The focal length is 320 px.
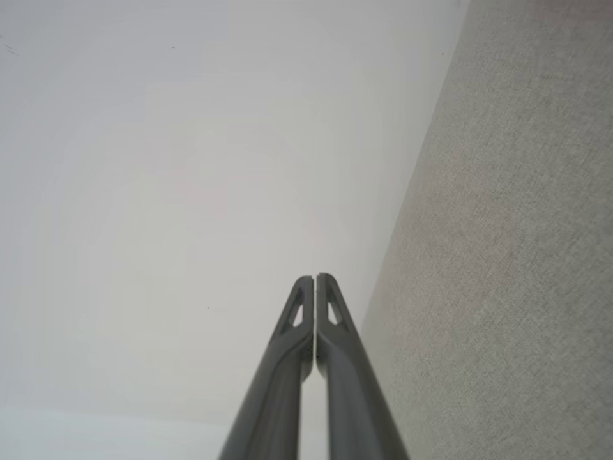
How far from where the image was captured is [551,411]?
156 millimetres

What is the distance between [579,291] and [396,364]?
0.747 ft

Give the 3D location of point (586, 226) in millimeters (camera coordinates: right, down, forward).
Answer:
(135, -2, 148)

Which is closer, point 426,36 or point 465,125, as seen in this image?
point 465,125

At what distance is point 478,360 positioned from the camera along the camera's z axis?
21.1 cm

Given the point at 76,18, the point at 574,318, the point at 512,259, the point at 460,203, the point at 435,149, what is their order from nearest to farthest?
1. the point at 574,318
2. the point at 512,259
3. the point at 460,203
4. the point at 435,149
5. the point at 76,18

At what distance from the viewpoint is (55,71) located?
1.469 feet

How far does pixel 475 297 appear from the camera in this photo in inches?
8.74

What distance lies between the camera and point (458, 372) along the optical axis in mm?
230

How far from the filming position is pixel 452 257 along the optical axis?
25.6cm

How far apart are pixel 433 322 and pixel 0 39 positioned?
0.663 metres

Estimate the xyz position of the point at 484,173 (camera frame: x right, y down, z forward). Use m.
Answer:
(0.131, -0.042, 0.232)

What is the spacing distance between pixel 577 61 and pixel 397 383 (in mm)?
308

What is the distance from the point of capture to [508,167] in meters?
0.206

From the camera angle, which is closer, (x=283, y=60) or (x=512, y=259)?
(x=512, y=259)

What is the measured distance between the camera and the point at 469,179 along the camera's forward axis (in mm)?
249

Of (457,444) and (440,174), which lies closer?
(457,444)

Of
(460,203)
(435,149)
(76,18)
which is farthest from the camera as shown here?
(76,18)

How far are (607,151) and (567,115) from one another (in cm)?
3.5

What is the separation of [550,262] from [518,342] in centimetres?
5.1

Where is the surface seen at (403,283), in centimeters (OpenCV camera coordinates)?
(10.8, 6.0, 35.2)

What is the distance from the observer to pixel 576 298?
0.491 ft

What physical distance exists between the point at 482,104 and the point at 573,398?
209 millimetres
